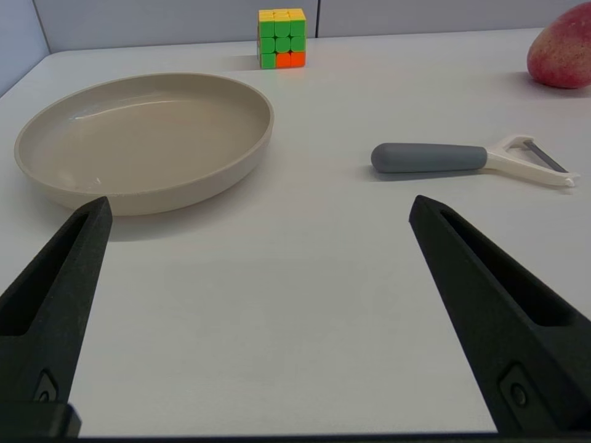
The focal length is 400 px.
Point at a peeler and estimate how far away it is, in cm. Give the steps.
Location: (398, 157)
Edges: (375, 147), (556, 161)
Apparent size = √((556 - 375)² + (161 - 147)²) = 182 px
True size ≈ 14.5 cm
Distance from the camera = focal length × true size / apparent size = 400 × 14.5 / 182 = 31.9 cm
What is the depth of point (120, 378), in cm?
19.6
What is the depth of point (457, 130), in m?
0.358
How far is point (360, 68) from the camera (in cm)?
48.0
